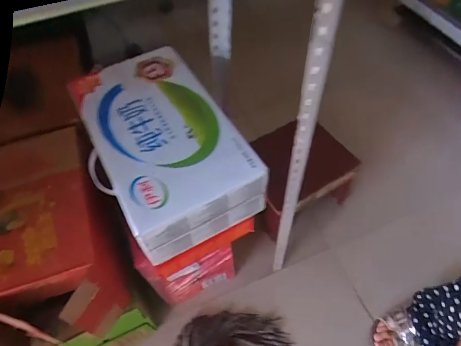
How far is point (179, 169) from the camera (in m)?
0.543
